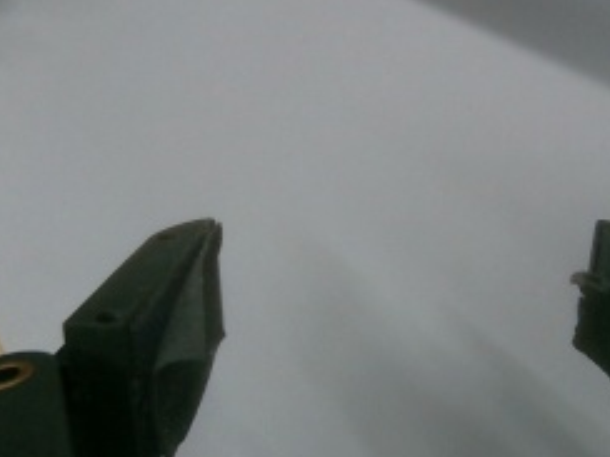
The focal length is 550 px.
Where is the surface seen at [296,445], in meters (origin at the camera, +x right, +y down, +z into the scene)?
(-0.002, 0.050, 0.126)

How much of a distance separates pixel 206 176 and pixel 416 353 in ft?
0.30

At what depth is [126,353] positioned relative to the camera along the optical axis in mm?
66

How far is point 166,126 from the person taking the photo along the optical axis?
0.20 metres

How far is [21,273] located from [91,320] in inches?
4.82

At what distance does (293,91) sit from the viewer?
0.20 m

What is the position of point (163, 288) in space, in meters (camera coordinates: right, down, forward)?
(-0.019, 0.008, 0.075)

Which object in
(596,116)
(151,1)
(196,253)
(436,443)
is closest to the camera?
(196,253)

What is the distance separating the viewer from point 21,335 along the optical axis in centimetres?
15.9

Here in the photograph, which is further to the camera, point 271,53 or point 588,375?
point 271,53

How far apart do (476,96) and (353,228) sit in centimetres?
6.7

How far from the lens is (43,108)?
220 mm

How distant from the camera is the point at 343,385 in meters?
0.13

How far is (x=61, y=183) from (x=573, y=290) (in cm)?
16.6

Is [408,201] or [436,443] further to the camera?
[408,201]

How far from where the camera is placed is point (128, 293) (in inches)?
2.88

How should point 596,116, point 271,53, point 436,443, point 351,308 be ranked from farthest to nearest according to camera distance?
point 271,53
point 596,116
point 351,308
point 436,443

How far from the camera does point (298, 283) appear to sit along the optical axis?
15.2 centimetres

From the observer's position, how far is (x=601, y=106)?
167 millimetres

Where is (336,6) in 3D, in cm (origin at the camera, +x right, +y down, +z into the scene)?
(1.3, -9.4, 22.6)

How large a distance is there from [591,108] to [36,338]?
0.18 metres

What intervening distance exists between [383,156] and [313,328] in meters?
0.06

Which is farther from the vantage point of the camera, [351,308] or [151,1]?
[151,1]
